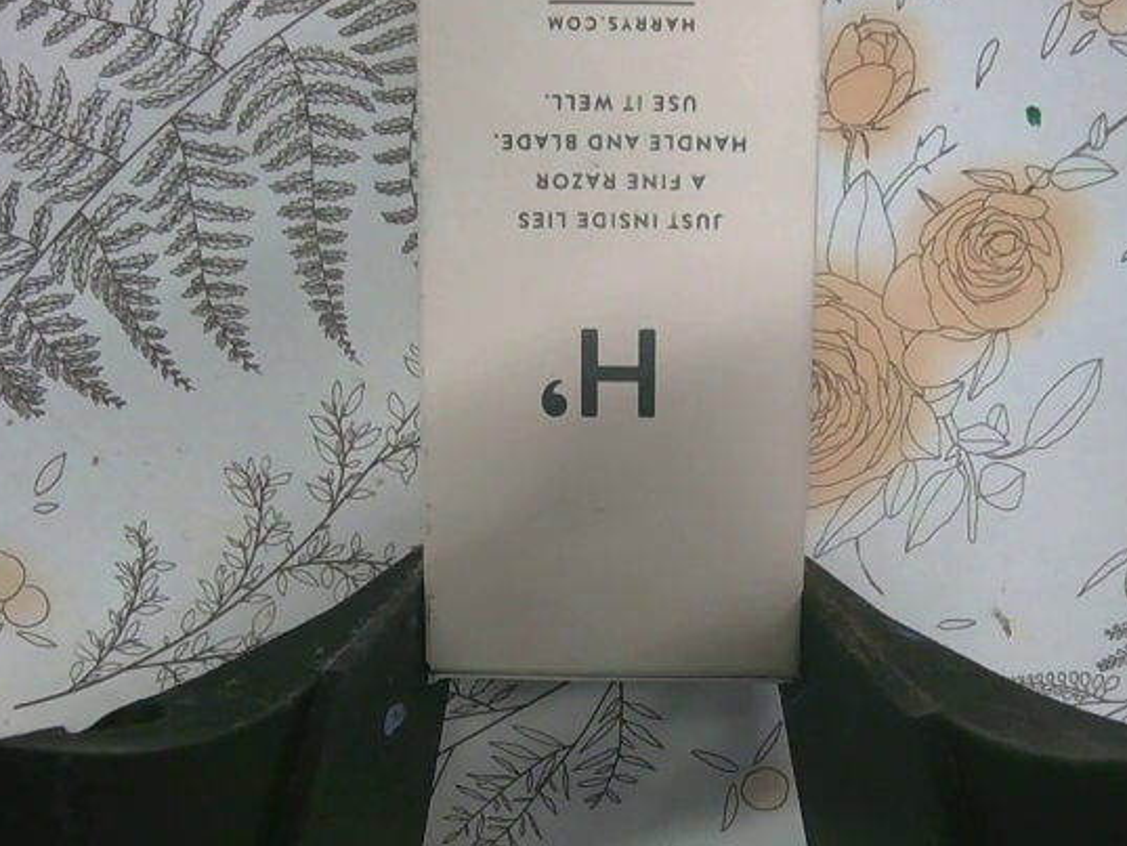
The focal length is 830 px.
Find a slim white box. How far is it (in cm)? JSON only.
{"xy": [622, 108], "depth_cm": 11.3}
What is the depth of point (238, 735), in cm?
6.6
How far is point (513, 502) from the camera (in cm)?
11.9
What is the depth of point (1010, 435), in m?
0.153
